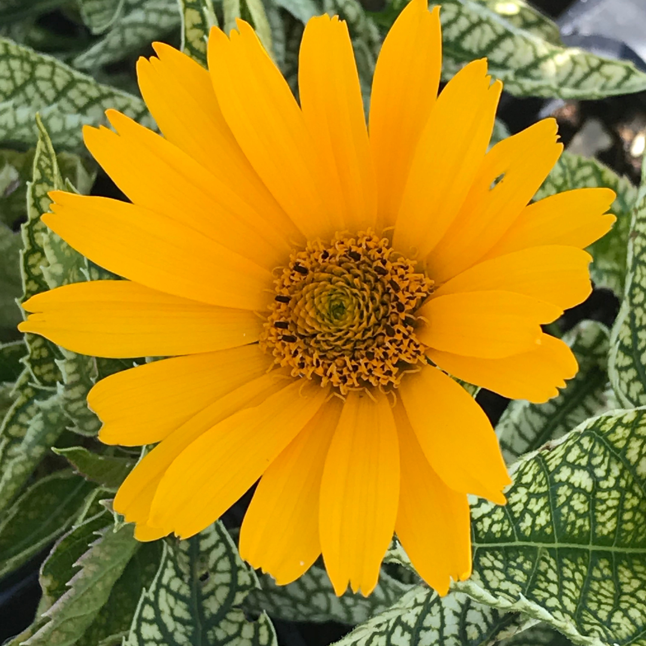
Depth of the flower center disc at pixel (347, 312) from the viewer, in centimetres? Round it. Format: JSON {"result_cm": 13}
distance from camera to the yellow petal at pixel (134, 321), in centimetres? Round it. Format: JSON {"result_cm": 12}
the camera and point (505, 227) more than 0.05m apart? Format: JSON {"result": true}
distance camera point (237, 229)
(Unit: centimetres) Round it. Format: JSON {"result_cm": 13}
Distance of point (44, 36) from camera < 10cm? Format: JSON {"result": false}
